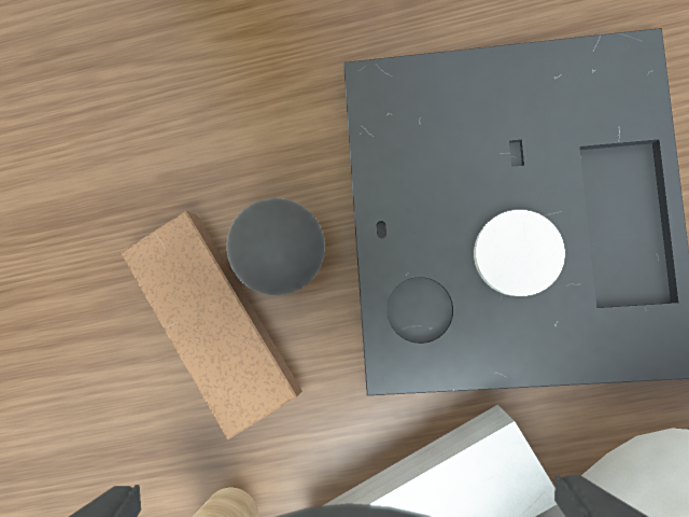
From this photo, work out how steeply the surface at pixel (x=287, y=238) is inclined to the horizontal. About 25 deg
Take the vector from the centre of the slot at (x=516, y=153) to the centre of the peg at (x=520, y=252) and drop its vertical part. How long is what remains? About 4.3 cm
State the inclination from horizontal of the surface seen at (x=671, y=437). About 90 deg
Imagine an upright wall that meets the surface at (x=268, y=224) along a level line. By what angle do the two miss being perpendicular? About 21 deg
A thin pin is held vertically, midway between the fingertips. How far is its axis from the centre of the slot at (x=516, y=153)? About 12.9 cm
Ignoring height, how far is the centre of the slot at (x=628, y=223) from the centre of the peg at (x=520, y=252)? About 4.6 cm
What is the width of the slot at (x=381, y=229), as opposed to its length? About 0.4 cm
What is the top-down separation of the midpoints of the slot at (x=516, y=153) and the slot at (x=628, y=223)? About 5.3 cm
